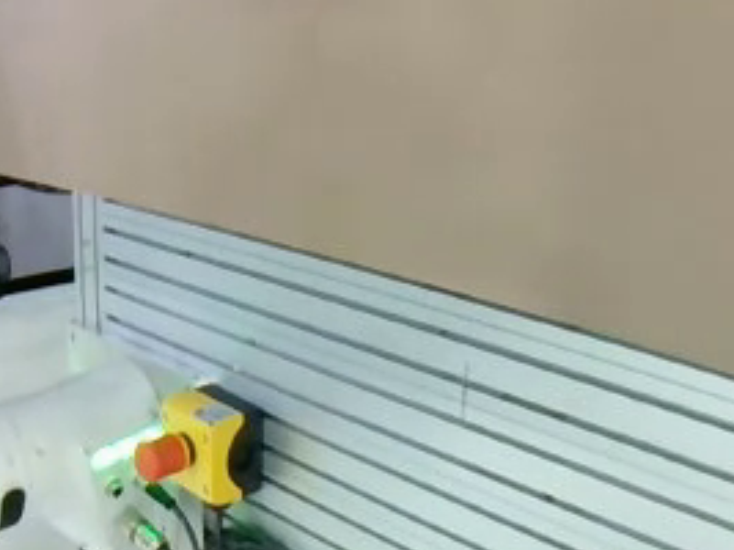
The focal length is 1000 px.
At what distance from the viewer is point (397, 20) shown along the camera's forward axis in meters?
0.487

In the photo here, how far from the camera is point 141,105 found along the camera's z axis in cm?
65.4

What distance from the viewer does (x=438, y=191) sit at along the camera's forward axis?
1.598ft

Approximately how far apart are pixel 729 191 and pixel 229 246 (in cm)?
53.1

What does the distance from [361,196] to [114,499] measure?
499 mm

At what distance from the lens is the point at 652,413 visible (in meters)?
0.575

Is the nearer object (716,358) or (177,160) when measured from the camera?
(716,358)

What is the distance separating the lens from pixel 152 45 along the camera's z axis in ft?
2.090

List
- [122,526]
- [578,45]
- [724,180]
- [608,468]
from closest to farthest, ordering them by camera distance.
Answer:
[724,180]
[578,45]
[608,468]
[122,526]

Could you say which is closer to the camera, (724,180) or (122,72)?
(724,180)

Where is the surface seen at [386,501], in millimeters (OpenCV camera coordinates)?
(14, 174, 755)

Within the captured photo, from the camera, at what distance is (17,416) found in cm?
87.0

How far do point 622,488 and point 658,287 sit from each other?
0.231 meters

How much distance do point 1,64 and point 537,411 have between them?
1.719ft

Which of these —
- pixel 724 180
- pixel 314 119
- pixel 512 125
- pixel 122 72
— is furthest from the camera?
pixel 122 72

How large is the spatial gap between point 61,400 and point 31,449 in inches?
2.49

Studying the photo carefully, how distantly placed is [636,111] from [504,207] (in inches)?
3.29

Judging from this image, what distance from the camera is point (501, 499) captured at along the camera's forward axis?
0.671 metres

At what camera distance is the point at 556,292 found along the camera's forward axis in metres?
0.447

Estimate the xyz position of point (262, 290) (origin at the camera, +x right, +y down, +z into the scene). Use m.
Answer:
(-0.086, 0.011, 0.818)

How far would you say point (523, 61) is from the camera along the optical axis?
439mm

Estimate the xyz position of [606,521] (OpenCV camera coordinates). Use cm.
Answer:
(15.3, 15.6, 61.1)
